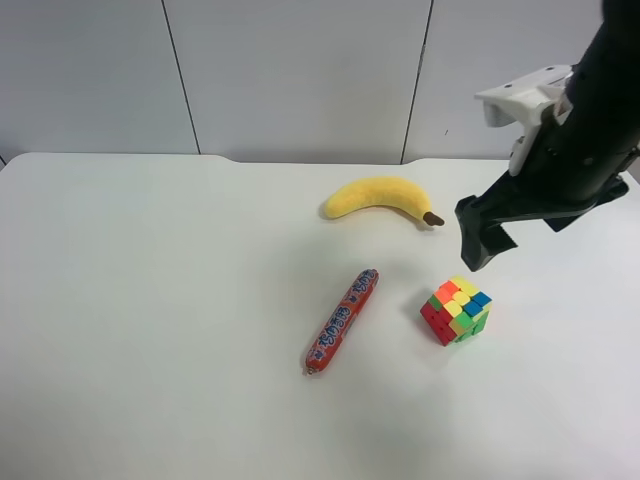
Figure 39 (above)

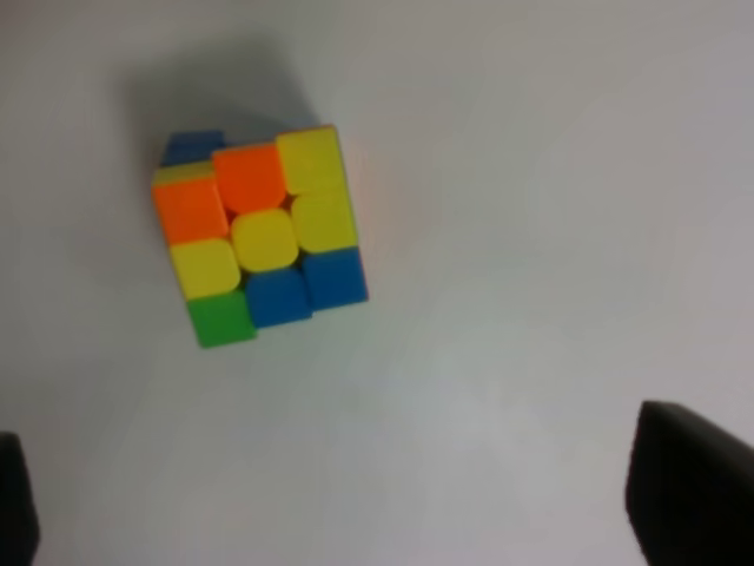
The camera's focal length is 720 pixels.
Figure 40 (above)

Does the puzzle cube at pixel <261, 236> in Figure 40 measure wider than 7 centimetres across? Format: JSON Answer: {"answer": false}
